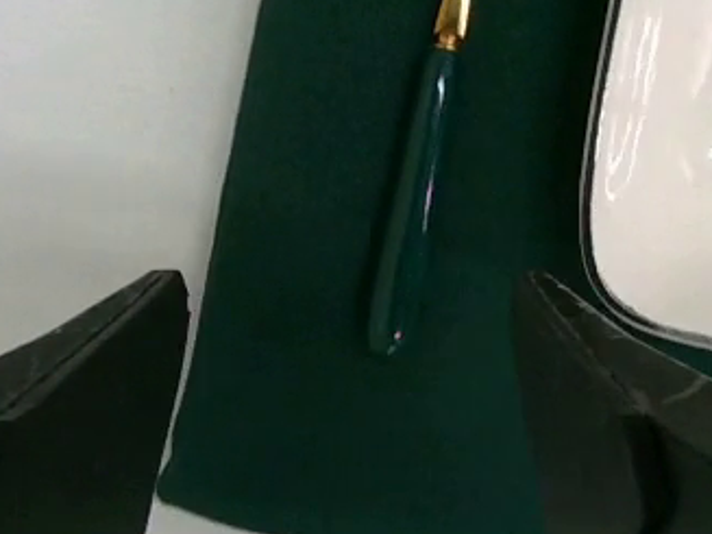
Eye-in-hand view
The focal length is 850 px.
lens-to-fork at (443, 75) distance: 22.2 centimeters
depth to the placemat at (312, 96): 22.7 centimeters
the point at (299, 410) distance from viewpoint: 23.6 centimeters
